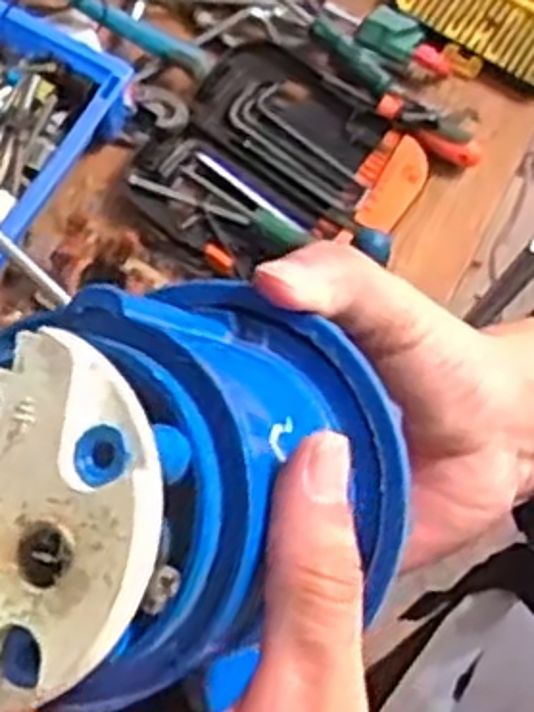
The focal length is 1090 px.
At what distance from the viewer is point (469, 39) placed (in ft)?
3.40

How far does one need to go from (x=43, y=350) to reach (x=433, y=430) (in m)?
0.17

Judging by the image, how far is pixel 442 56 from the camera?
1.01 m

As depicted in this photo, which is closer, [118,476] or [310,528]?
[118,476]

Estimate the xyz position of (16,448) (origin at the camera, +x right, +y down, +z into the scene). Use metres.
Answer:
(-0.042, 0.015, 0.188)

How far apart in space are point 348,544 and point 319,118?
796 mm

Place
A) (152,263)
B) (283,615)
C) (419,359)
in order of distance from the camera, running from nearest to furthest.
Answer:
(283,615) < (419,359) < (152,263)

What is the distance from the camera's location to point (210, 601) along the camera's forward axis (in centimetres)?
21.7

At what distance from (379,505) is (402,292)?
6.5 cm

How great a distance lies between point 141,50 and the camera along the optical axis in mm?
964

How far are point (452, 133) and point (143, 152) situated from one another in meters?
0.28

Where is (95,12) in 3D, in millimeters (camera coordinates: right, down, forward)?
(-159, -315, 975)

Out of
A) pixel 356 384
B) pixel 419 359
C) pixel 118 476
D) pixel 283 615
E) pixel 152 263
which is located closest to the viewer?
pixel 118 476

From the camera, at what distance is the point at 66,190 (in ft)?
3.10

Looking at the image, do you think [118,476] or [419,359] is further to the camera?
[419,359]

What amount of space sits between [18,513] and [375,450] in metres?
0.11

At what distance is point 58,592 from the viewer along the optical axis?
18.3 cm

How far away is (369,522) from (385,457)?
0.02m

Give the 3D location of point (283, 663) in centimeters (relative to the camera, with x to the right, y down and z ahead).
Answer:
(0.3, 5.6, 21.3)

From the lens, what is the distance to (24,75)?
0.90 metres

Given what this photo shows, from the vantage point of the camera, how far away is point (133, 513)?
18.1 centimetres

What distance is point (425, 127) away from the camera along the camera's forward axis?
3.170ft

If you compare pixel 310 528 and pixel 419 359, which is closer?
pixel 310 528
